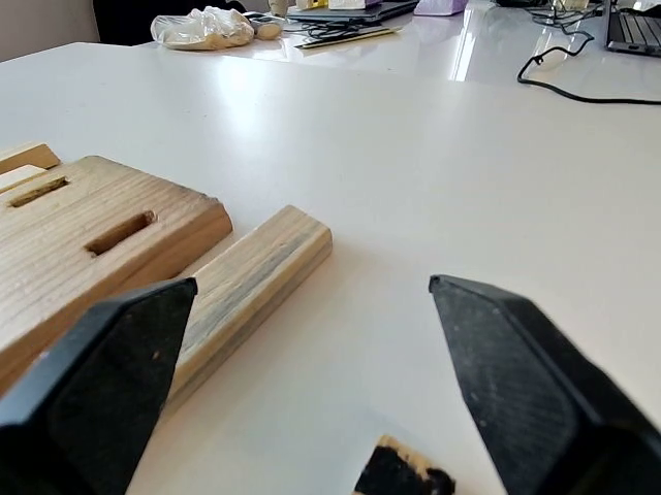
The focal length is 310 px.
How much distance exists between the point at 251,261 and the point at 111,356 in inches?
3.80

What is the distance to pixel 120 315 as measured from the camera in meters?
0.067

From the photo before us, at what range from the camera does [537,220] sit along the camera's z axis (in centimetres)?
18.9

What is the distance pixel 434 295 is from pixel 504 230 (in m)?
0.119

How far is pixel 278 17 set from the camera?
0.782m

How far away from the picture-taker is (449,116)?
30.8cm

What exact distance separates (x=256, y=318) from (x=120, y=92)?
0.439m

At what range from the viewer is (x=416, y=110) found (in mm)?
323

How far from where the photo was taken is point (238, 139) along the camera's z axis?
0.293m

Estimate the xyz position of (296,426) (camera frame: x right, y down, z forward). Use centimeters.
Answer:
(-0.9, 6.1, 11.9)

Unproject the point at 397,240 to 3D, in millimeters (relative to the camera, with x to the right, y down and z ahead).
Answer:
(45, -15, 184)

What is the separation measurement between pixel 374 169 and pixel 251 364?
17.5 cm

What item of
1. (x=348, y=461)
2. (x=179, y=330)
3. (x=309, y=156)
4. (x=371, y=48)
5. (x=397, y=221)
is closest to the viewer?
(x=179, y=330)

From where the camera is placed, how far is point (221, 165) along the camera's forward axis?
0.260 meters

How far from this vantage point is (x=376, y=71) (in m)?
0.430

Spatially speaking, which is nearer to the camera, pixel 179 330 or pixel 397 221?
pixel 179 330

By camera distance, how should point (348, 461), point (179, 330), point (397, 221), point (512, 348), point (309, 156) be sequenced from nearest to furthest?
point (512, 348), point (179, 330), point (348, 461), point (397, 221), point (309, 156)

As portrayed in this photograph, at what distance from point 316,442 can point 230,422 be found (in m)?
0.034

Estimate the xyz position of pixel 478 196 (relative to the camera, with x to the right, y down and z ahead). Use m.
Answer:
(0.106, -0.046, 0.210)

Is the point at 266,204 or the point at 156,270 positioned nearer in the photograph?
the point at 156,270

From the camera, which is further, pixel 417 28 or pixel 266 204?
pixel 417 28

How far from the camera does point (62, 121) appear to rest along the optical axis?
1.154ft

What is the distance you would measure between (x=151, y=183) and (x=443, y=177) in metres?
0.200
